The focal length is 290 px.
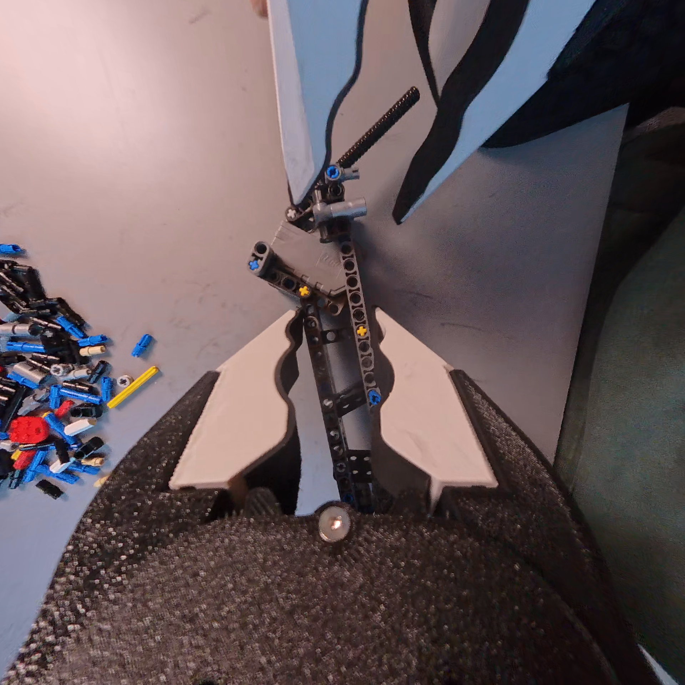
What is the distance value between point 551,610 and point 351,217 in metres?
0.136

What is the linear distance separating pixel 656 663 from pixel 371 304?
291 millimetres

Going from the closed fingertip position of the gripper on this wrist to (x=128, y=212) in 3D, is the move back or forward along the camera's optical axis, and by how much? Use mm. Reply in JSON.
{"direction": "forward", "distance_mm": 20}

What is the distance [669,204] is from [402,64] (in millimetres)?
198

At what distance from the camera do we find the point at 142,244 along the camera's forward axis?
0.177 meters

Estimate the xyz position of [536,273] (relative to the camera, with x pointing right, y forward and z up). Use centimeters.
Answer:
(13.5, 20.0, 4.8)

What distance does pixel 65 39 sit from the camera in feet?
0.510

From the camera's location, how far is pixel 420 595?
0.144 ft

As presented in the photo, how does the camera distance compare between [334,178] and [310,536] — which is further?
[334,178]

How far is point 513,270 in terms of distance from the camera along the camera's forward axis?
199 mm

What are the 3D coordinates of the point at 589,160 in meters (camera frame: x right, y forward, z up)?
(0.163, 0.190, 0.120)

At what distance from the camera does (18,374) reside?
0.178 meters

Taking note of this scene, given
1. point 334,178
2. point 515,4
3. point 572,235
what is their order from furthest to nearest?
point 572,235
point 334,178
point 515,4

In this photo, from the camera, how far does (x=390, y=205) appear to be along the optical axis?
18.5 cm

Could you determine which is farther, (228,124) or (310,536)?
(228,124)

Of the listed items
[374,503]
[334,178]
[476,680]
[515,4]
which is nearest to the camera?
[476,680]

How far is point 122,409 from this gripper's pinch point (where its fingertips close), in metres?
0.163

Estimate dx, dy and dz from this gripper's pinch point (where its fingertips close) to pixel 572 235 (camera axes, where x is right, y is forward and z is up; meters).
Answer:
(0.158, 0.045, 0.059)

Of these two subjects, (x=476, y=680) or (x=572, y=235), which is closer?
(x=476, y=680)

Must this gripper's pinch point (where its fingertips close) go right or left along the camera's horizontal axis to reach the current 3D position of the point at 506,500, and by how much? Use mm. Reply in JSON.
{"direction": "right", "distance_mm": 34}

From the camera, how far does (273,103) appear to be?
0.169 metres

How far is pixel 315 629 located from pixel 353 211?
13.4 cm

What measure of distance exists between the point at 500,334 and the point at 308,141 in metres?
0.179

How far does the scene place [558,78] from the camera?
161mm

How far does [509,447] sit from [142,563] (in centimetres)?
7.9

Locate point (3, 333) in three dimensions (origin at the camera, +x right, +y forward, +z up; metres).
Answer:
(-0.202, 0.171, 0.005)

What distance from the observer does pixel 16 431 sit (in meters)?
0.182
